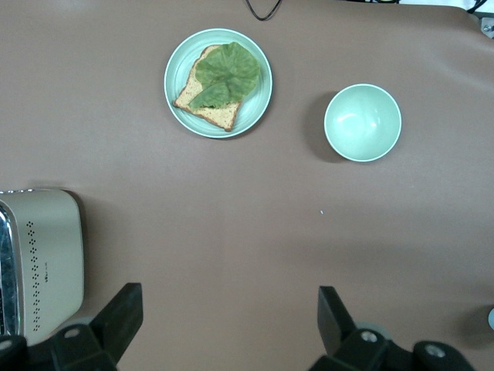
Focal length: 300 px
**Question:** By how much should the gripper move forward to bring its tips level with the toaster at (42,254)? No need to be exact.
**Answer:** 12 inches along the approach axis.

**Question:** Is it a move to the right to line the TCP up with the toaster at (42,254)? Write 1 for yes and 0 for no.
**Answer:** 0

